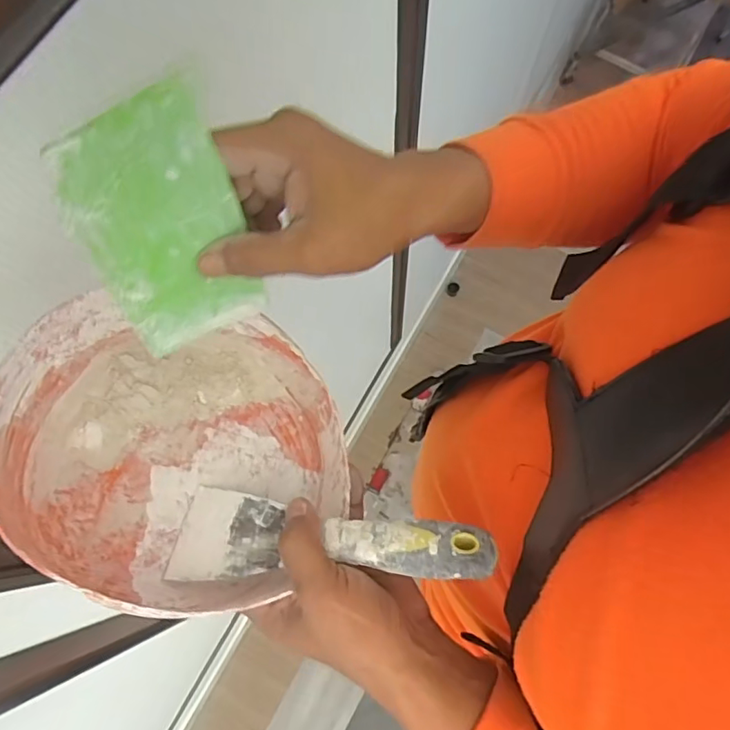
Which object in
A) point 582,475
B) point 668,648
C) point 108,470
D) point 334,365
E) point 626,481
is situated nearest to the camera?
point 668,648

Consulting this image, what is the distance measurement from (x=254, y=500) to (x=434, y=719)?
0.160m

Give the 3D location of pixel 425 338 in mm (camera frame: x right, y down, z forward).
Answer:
(289, -127, 2596)

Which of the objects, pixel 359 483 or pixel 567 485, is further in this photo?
pixel 359 483

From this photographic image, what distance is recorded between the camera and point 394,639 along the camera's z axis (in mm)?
296

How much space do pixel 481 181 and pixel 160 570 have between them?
29.6cm

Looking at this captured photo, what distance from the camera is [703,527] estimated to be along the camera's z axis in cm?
18.8

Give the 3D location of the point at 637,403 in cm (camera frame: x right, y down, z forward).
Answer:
(11.5, 1.6, 22.9)

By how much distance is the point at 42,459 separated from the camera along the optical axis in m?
0.339

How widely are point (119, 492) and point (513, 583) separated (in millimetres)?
246

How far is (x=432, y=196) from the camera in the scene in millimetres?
299

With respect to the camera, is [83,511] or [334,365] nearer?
[83,511]

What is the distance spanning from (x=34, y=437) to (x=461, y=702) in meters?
0.299

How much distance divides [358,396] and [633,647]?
2.115m

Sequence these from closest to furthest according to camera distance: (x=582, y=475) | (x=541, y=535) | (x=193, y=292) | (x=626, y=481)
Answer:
1. (x=626, y=481)
2. (x=582, y=475)
3. (x=541, y=535)
4. (x=193, y=292)

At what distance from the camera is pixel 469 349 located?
8.693ft

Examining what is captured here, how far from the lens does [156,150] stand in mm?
236

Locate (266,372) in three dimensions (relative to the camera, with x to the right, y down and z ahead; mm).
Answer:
(-74, 5, 411)

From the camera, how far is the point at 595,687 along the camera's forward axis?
216mm

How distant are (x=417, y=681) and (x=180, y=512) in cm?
17.5

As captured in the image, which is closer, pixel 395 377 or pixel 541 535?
pixel 541 535

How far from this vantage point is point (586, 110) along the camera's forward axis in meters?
0.342

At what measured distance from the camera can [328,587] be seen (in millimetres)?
289
